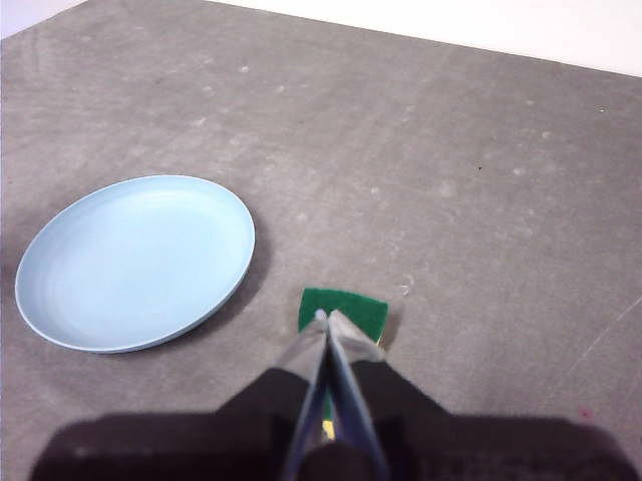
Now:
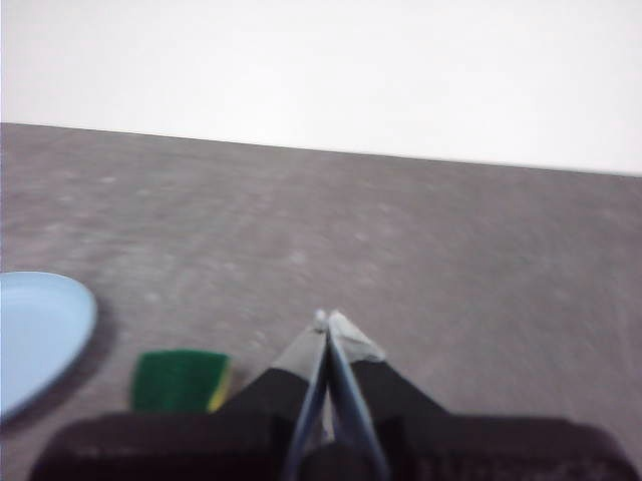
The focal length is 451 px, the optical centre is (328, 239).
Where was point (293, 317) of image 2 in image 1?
[443, 261]
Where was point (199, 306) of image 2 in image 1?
[347, 234]
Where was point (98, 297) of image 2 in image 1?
[252, 209]
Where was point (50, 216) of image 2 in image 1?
[194, 110]
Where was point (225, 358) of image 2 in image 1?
[386, 306]
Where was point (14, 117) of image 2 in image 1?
out of view
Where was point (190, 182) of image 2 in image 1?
[326, 80]
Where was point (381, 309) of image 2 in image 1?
[540, 266]
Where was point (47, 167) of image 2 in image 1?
[183, 48]
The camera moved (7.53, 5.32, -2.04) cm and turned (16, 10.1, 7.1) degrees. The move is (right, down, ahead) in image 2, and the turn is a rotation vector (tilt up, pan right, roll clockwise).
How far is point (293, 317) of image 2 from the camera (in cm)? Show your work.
Same point in image 1: (443, 261)
Lens distortion: small
Corrected for the turn = (443, 261) rotated by (-16, -10.1, -7.1) degrees = (374, 380)
Disparity in x = 374 − 293 = 81 px
Pixels from centre = 374 − 328 = 46 px
Depth = (focal length × move right − pixels from centre × move ahead) / disparity = (451 × 7.53 − 46 × (-2.04)) / 81 = (3396.03 − (-93.84)) / 81 = 3489.87 / 81 = 43.1 cm
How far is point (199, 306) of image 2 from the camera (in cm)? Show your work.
Same point in image 1: (347, 234)
Lens distortion: small
Corrected for the turn = (347, 234) rotated by (-16, -10.1, -7.1) degrees = (273, 366)
Disparity in x = 273 − 199 = 74 px
Pixels from centre = 273 − 328 = -55 px
Depth = (focal length × move right − pixels from centre × move ahead) / disparity = (451 × 7.53 − (-55) × (-2.04)) / 74 = (3396.03 − 112.2) / 74 = 3283.83 / 74 = 44.4 cm
